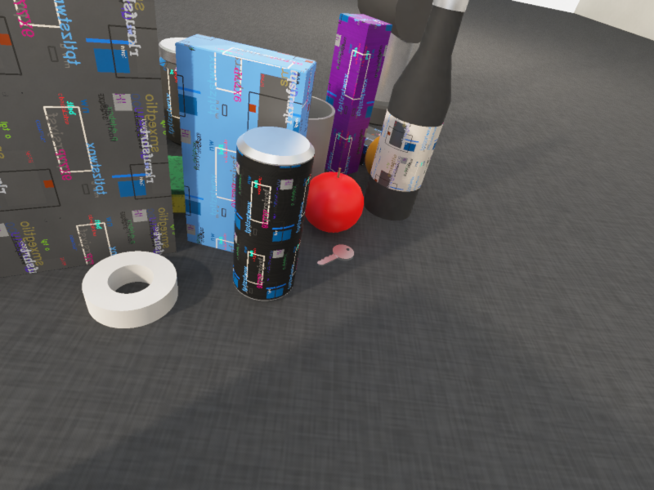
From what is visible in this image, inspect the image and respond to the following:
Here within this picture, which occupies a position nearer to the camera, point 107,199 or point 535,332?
point 107,199

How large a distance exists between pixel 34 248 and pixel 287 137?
0.213 meters

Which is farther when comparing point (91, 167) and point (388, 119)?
point (388, 119)

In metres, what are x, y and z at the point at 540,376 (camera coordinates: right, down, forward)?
(0.172, 0.106, 0.321)

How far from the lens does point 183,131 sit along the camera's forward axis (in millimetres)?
308

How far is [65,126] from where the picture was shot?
26.1cm

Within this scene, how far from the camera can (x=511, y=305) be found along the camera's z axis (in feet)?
1.255

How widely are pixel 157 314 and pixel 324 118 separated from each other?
249 mm

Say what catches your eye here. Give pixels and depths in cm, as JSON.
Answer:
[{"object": "bottle", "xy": [414, 117], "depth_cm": 38.9}, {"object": "can", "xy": [270, 210], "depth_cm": 27.3}, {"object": "key", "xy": [338, 254], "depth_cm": 39.4}]

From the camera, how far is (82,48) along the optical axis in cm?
23.9

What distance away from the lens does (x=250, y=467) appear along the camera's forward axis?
0.760ft

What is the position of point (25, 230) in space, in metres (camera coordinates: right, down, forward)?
(-0.222, -0.011, 0.293)

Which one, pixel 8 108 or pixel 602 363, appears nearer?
pixel 8 108

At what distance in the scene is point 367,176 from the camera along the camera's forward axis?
0.539 metres

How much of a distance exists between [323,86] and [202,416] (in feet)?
2.358

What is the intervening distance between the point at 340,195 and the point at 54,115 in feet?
0.761

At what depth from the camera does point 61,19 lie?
0.744 feet

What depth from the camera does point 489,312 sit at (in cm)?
36.9
